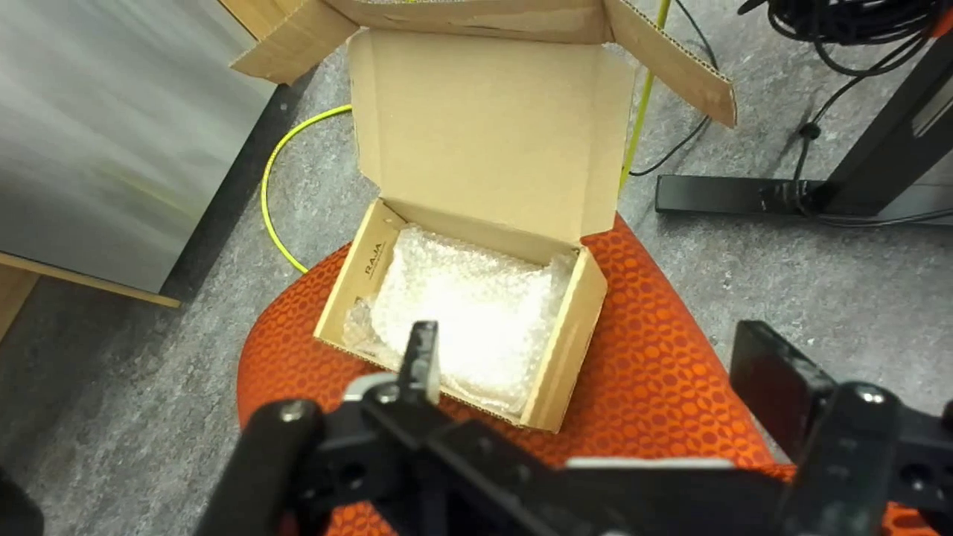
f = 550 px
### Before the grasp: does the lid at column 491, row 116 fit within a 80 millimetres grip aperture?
no

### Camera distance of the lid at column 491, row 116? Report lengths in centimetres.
44.2

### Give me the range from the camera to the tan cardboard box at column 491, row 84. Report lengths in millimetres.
430

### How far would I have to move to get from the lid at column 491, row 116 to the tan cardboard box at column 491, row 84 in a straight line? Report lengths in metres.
0.025

